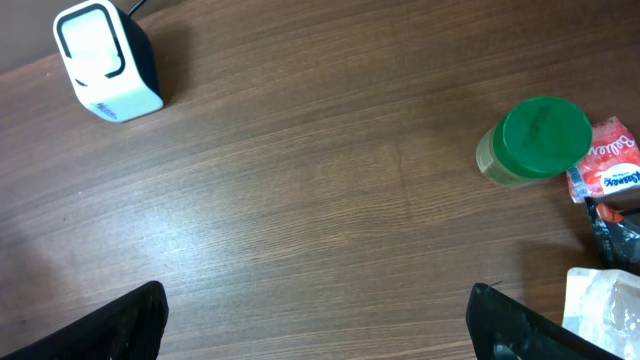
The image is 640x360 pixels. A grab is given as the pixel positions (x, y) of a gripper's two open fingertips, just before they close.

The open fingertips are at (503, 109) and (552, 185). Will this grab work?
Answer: Yes

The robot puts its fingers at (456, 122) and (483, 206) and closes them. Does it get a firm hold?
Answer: No

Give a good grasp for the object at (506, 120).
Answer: [[499, 107], [562, 184]]

